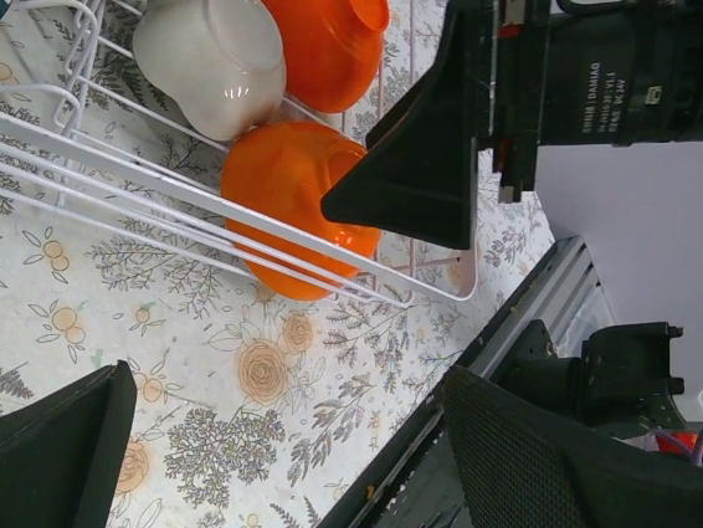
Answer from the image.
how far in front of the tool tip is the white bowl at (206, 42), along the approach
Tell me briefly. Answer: Approximately 0.209 metres.
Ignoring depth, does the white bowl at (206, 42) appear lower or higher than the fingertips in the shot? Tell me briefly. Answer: In the shot, the white bowl at (206, 42) appears higher than the fingertips.
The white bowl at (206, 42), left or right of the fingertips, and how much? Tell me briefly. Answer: Probably 0.044 metres to the left.
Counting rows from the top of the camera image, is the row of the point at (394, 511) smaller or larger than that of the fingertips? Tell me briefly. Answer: The row number is larger for the point at (394, 511).
